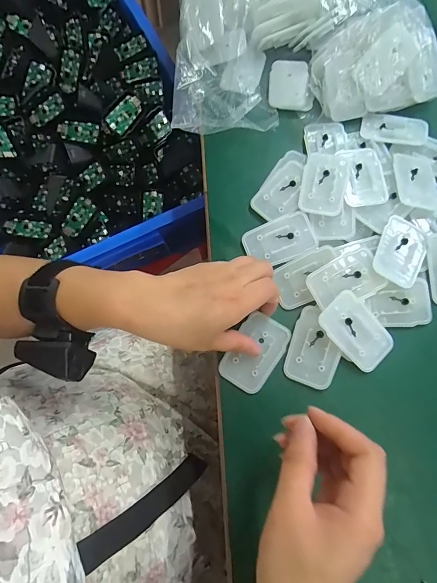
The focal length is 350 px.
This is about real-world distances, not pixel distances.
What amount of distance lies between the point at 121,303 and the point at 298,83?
323 mm

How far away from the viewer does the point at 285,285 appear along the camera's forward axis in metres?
0.34

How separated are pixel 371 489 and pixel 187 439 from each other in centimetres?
24.7

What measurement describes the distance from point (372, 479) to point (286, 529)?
0.06 meters

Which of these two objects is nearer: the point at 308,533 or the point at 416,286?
the point at 308,533

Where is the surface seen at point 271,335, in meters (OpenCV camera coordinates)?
(0.049, 0.041, 0.326)

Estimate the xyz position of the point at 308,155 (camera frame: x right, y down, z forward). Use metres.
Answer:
(0.095, -0.144, 0.367)

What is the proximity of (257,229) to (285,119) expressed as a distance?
146 mm

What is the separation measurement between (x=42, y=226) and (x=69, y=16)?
0.38 metres

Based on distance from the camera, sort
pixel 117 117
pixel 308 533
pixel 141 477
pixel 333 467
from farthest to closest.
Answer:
pixel 117 117, pixel 141 477, pixel 333 467, pixel 308 533

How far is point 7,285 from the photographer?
0.974 feet

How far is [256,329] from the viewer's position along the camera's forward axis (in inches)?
12.89

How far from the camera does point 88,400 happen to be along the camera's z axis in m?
0.35

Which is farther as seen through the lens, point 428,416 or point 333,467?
point 428,416

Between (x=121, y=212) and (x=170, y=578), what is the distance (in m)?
0.47

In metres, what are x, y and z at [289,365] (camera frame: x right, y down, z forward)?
(0.065, 0.068, 0.317)

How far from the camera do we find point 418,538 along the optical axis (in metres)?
0.28

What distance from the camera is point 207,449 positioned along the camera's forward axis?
0.42 meters

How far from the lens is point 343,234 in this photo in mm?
339

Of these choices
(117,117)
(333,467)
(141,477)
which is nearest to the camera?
(333,467)

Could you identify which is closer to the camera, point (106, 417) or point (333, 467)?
point (333, 467)

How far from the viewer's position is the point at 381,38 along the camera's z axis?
350 mm

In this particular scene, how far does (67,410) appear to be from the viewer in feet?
1.09
